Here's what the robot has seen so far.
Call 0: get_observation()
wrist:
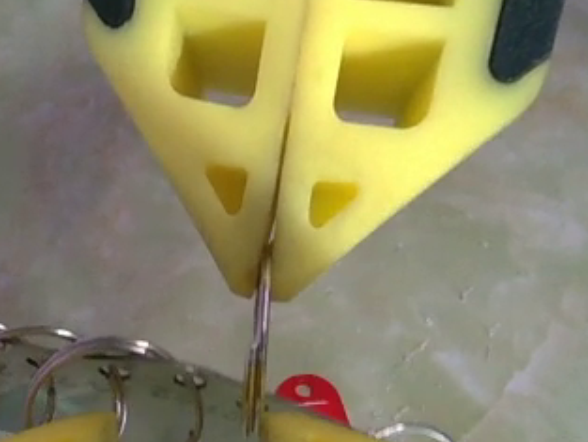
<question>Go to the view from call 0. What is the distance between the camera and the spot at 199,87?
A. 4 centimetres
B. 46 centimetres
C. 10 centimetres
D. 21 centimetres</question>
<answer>C.</answer>
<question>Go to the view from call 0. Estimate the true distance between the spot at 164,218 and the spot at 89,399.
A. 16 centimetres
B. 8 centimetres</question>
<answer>A.</answer>
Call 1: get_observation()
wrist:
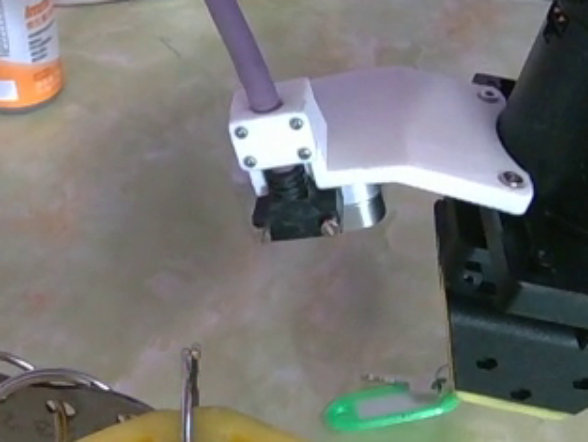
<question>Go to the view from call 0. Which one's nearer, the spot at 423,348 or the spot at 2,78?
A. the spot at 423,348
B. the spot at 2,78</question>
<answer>A.</answer>
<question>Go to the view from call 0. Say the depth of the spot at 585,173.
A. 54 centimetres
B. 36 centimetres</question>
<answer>B.</answer>
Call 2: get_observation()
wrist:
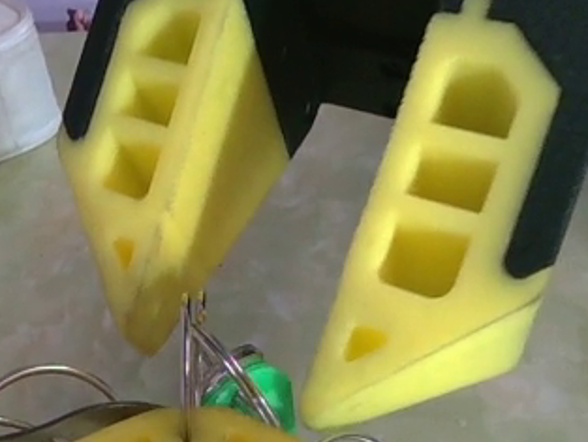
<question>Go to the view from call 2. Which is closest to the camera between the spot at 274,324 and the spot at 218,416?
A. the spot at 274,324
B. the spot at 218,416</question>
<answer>B.</answer>
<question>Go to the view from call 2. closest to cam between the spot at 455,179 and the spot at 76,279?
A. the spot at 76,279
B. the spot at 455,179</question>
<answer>B.</answer>
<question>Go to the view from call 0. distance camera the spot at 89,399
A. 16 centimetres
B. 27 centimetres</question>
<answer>A.</answer>
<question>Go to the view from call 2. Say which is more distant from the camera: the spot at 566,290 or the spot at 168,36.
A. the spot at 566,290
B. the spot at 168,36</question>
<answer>A.</answer>
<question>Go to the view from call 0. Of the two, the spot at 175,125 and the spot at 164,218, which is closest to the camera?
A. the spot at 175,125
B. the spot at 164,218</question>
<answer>A.</answer>
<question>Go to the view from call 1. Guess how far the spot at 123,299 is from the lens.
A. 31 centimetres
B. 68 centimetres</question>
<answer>A.</answer>
